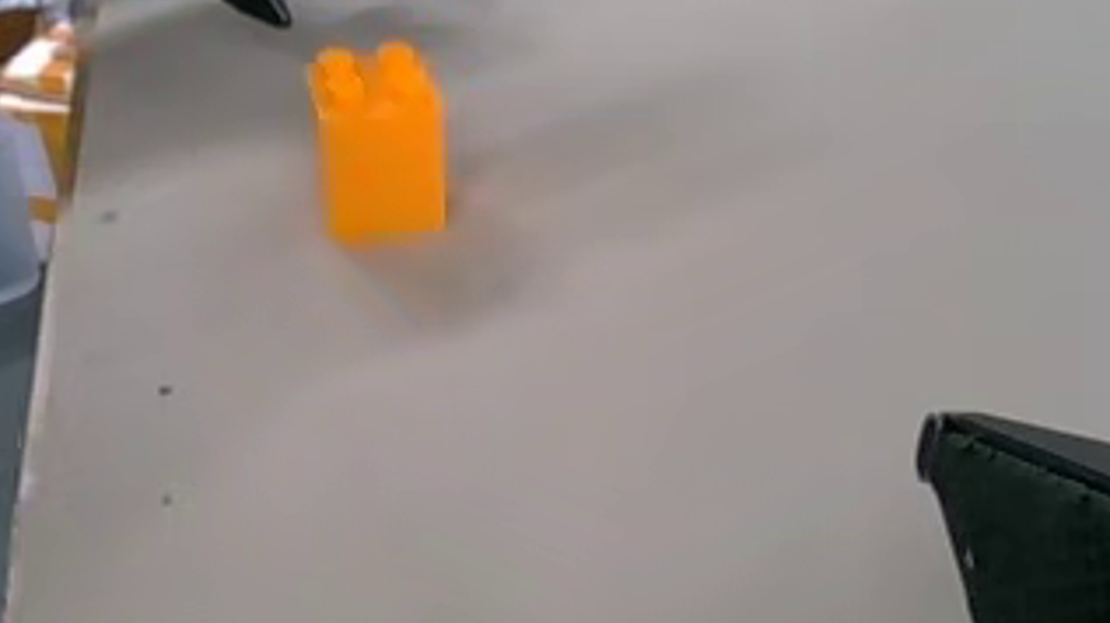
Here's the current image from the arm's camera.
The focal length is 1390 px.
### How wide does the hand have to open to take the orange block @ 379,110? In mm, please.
Approximately 30 mm

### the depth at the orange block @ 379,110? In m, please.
Approximately 0.334 m

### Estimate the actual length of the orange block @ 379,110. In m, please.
Approximately 0.044 m

